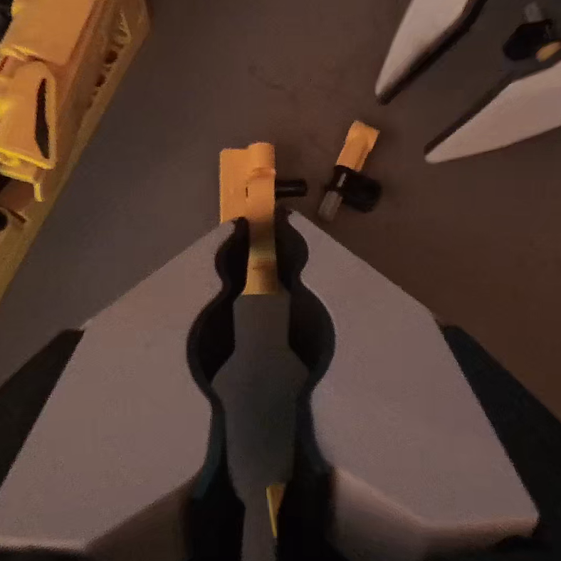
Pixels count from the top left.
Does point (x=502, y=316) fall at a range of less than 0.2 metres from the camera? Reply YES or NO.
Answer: YES
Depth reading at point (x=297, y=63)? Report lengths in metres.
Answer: ~0.172 metres
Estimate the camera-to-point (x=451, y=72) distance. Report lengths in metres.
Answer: ~0.175 metres
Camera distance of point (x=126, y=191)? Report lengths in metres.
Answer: ~0.160 metres
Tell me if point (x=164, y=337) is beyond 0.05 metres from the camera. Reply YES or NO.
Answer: YES
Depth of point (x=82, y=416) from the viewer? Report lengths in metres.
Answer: ~0.079 metres
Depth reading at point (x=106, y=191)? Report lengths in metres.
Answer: ~0.160 metres
